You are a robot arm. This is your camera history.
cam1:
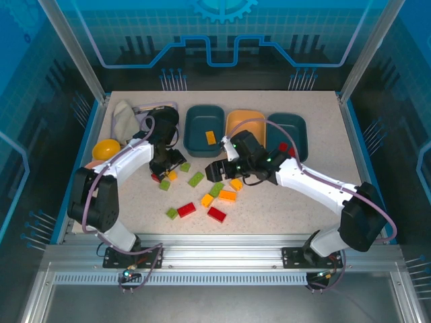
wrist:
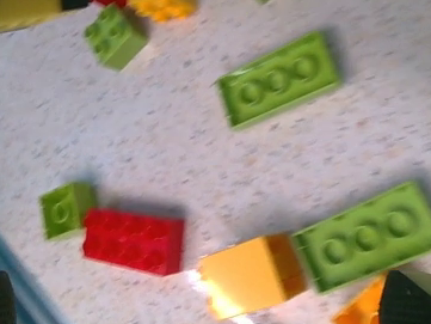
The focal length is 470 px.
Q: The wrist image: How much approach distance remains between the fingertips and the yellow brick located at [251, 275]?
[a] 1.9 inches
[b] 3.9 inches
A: [b] 3.9 inches
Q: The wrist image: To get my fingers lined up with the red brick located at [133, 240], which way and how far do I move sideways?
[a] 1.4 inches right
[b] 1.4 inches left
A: [b] 1.4 inches left
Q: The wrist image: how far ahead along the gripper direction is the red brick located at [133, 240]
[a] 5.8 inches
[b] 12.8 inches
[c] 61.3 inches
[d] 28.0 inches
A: [a] 5.8 inches
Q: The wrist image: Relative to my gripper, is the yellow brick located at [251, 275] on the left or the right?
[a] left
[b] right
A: [b] right
